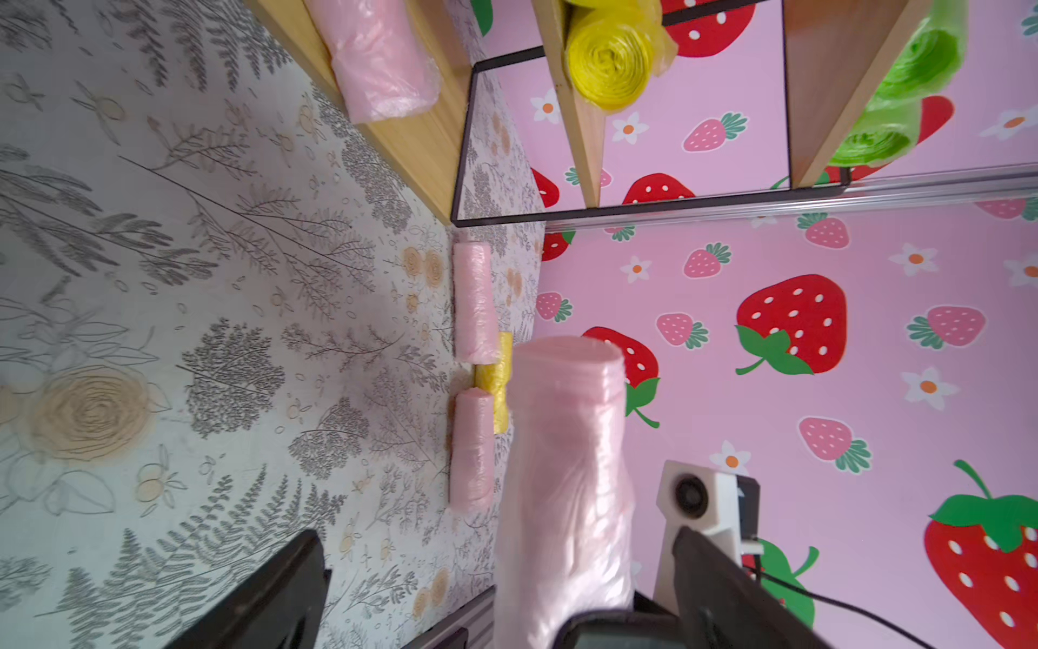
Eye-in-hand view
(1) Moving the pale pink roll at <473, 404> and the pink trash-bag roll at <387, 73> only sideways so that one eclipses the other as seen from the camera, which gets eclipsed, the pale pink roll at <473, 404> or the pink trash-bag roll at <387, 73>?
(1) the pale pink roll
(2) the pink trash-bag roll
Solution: (1) the pale pink roll
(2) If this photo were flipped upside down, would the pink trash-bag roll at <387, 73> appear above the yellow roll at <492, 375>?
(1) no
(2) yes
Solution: (1) no
